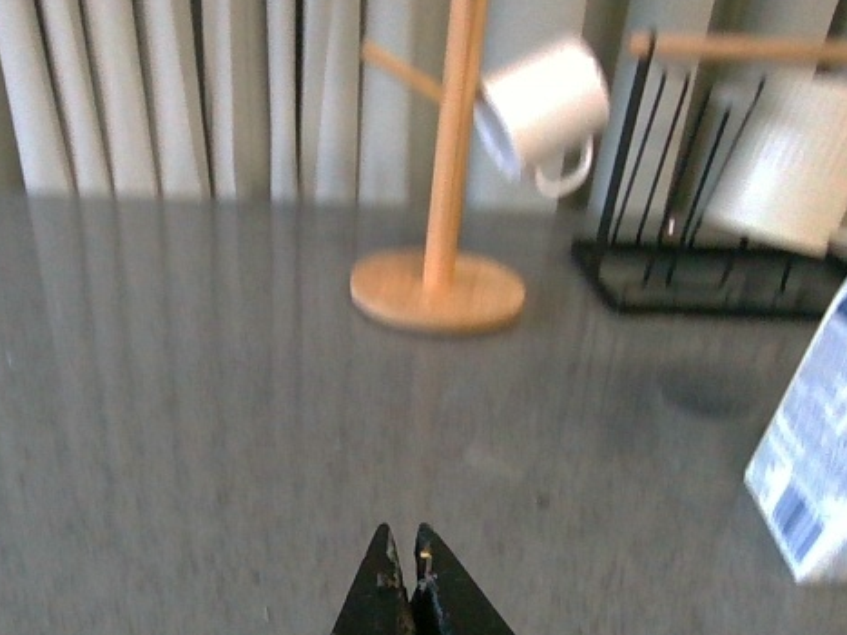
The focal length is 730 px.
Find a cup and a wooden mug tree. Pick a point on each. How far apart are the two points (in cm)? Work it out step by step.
Cup: at (545, 107), depth ~ 44.1 cm
Wooden mug tree: at (436, 289), depth ~ 51.8 cm
Difference across the image ~ 11.6 cm
Depth difference = 51.8 - 44.1 = 7.7 cm
Total distance = sqrt(difference across the image**2 + depth difference**2) = sqrt(11.6**2 + 7.7**2) = 13.9 cm
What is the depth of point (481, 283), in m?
0.531
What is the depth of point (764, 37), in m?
0.651
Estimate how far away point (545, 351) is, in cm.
47.3
